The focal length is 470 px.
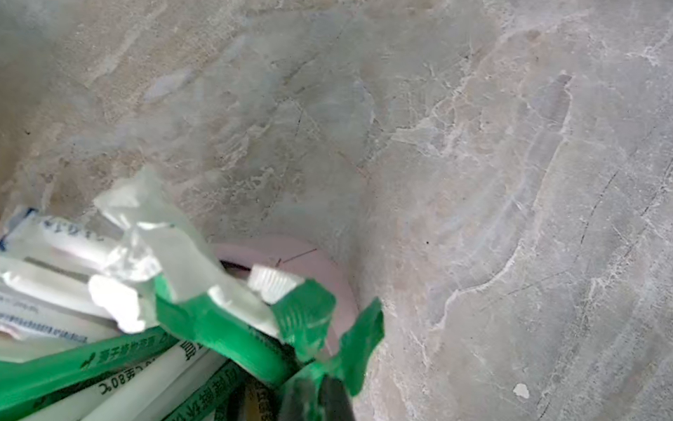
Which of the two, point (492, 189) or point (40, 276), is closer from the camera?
point (40, 276)

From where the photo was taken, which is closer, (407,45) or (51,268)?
(51,268)

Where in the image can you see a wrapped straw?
[352, 346]

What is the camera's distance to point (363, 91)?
0.306 m

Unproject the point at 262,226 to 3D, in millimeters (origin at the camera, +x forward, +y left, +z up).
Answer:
(307, 48, -8)

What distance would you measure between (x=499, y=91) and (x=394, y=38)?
74mm

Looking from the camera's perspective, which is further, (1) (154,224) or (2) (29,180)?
(2) (29,180)

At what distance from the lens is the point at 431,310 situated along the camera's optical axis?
300 millimetres

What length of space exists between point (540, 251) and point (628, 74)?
0.388ft

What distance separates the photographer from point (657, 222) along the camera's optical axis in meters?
0.293

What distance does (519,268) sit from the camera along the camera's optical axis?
0.975 ft

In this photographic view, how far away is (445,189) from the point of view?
0.301 m

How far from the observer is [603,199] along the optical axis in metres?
0.295

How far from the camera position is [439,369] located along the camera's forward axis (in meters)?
0.298

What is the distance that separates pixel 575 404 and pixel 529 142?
0.142 metres

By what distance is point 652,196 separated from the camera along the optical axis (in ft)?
0.963

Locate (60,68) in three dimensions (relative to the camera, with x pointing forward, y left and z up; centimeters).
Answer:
(31.8, 19.7, 9.5)

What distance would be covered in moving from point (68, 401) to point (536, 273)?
250mm
